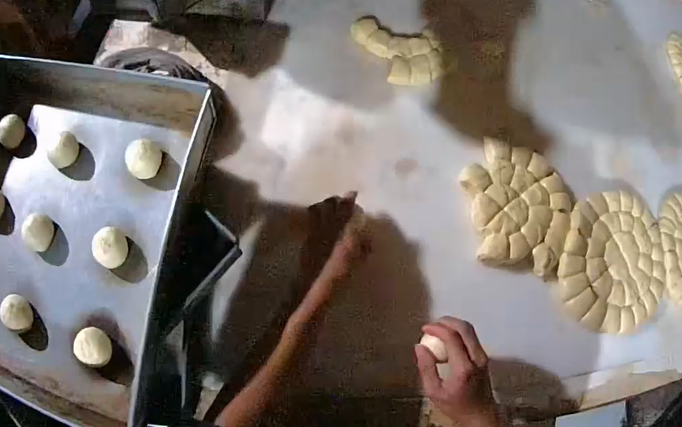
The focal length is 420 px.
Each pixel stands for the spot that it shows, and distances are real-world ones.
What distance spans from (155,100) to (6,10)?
3.471 feet

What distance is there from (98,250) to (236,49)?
0.458 meters

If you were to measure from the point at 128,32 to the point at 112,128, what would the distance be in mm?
326

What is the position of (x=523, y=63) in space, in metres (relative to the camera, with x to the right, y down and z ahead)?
(0.382, -0.307, 0.766)

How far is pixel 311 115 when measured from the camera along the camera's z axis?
2.224 ft

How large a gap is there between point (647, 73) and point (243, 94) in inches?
39.49

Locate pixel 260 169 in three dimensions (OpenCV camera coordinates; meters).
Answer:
(-0.126, -0.067, 0.637)

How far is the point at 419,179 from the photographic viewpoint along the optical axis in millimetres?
662

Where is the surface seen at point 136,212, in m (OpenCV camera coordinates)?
(-0.250, 0.005, 0.466)

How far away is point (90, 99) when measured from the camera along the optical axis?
0.485 metres

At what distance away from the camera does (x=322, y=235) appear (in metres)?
0.545

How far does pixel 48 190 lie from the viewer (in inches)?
17.78

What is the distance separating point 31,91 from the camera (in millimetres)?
451

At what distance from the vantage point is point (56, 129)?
18.94 inches

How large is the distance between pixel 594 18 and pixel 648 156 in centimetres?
41.3

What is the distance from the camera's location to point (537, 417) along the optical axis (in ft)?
1.912

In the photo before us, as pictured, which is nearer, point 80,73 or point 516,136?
point 80,73

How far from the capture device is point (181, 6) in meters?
0.690

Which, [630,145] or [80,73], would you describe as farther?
[630,145]

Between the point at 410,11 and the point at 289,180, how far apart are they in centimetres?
44.1
